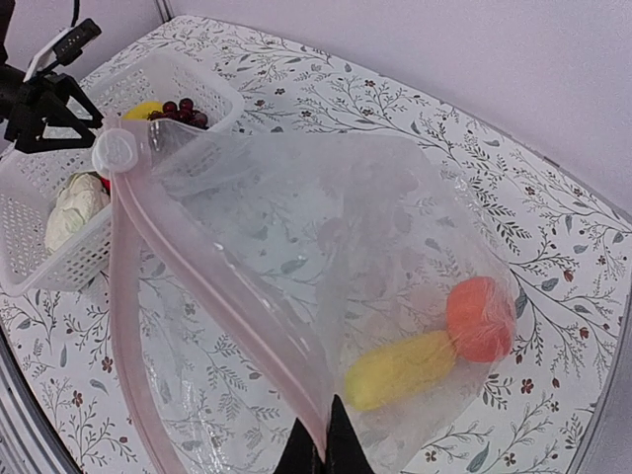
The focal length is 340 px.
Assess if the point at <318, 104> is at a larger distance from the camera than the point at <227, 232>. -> yes
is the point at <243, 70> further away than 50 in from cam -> no
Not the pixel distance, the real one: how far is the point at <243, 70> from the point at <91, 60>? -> Approximately 18.8 in.
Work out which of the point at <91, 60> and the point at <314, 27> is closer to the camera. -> The point at <314, 27> is nearer the lens.
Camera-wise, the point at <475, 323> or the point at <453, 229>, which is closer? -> The point at <475, 323> is the nearer one.
